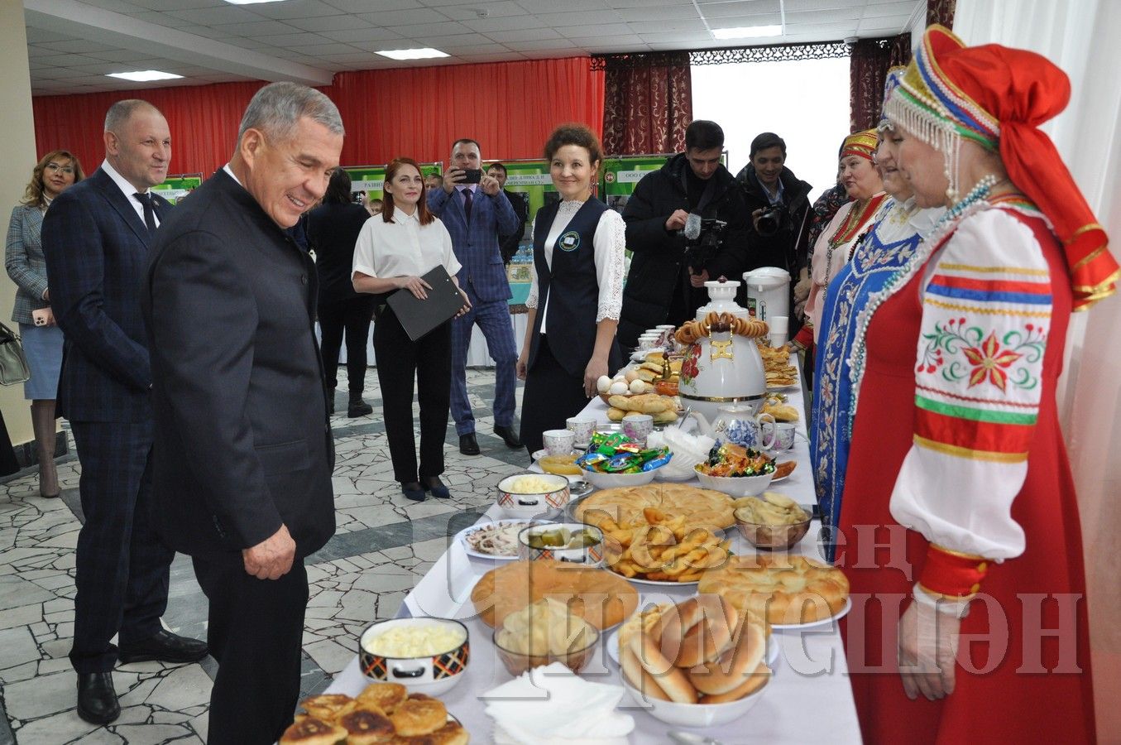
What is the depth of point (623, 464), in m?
1.76
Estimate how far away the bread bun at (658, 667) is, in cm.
92.2
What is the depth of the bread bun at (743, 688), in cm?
91.8
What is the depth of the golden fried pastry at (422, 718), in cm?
87.1
